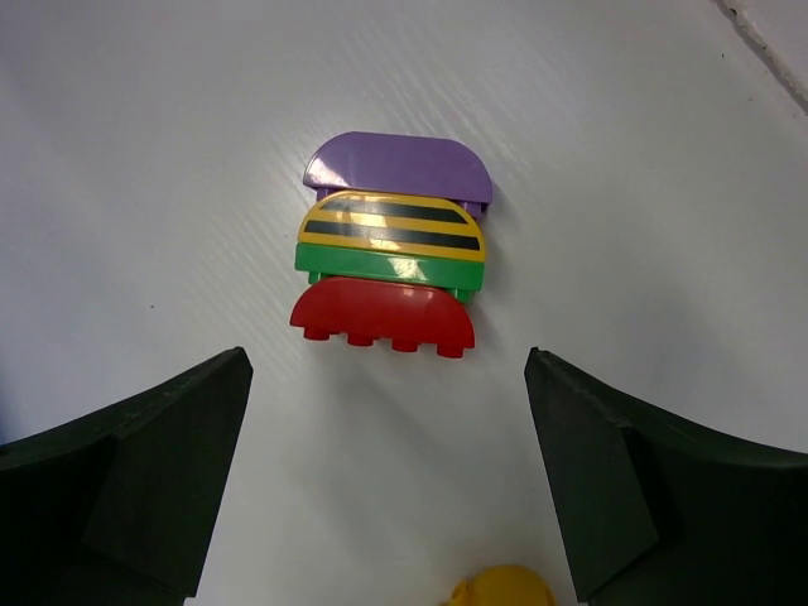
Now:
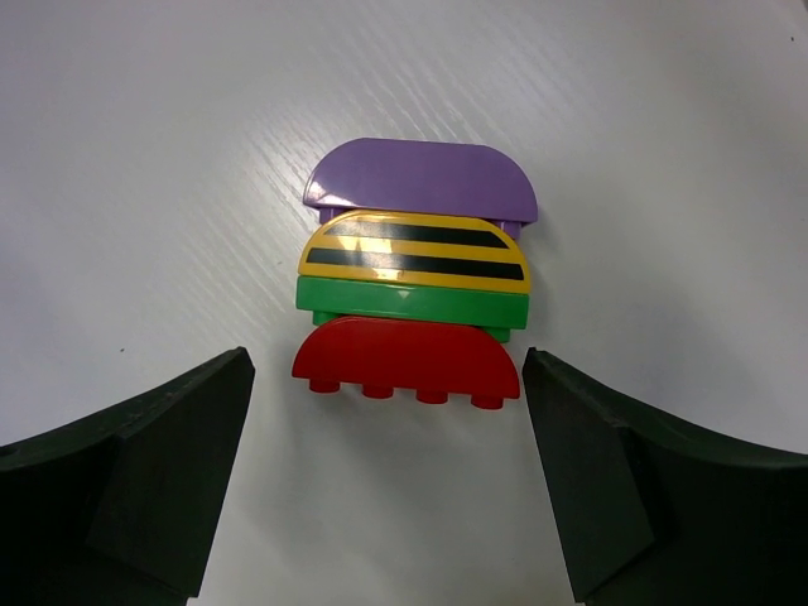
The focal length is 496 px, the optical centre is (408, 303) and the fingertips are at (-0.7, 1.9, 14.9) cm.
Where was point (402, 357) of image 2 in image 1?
[380, 311]
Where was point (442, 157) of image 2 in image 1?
[417, 148]
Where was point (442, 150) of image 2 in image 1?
[417, 143]
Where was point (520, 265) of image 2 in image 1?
[477, 238]
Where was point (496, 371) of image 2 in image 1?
[457, 326]
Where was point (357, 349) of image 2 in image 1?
[344, 303]
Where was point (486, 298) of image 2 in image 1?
[449, 264]
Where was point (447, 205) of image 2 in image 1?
[420, 187]
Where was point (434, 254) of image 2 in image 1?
[408, 227]
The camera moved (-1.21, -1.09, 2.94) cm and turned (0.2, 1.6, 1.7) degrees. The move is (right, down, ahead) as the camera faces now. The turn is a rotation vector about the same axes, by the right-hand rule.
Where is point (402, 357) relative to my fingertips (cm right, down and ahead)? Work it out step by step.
In image 1: (380, 311)
Lens distortion: small
With the camera's turn undone = (380, 311) rotated by (-0.2, -1.6, -1.7) degrees = (366, 314)
Shift in y = 314 - 357 = -43 px
Pixels from centre = 314 - 303 = 11 px
Depth = (focal length * move down - pixels from centre * move ahead) / shift = (496 * (-1.09) - 11 * 2.94) / (-43) = (-540.64 - 32.34) / (-43) = -572.98 / (-43) = 13.3 cm
Right of the camera = (x - centre x) * depth / focal length = (402 - 408) * 13.3 / 496 = -0.2 cm
Down from the camera = (y - centre y) * depth / focal length = (357 - 303) * 13.3 / 496 = 1.4 cm
From the fingertips = (right, down, depth) - fingertips = (-0.2, 1.4, 13.3) - (-0.7, 1.9, 14.9) = (0.5, -0.5, -1.6) cm
Would closing now pinch that exact spot? maybe
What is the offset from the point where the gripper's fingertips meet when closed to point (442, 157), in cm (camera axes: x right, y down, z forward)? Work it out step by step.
In image 1: (417, 148)
Lens distortion: small
With the camera's turn undone = (417, 148) rotated by (-0.2, -1.6, -1.7) degrees = (399, 150)
Shift in x = 399 - 442 = -43 px
Pixels from centre = 399 - 408 = -9 px
Depth = (focal length * move right - pixels from centre * move ahead) / shift = (496 * (-1.21) - (-9) * 2.94) / (-43) = (-600.16 - (-26.46)) / (-43) = -573.7 / (-43) = 13.3 cm
Right of the camera = (x - centre x) * depth / focal length = (442 - 408) * 13.3 / 496 = 0.9 cm
Down from the camera = (y - centre y) * depth / focal length = (157 - 303) * 13.3 / 496 = -3.9 cm
From the fingertips = (right, down, depth) - fingertips = (0.9, -3.9, 13.3) - (-0.7, 1.9, 14.9) = (1.6, -5.8, -1.6) cm
Would closing now pinch that exact spot? no
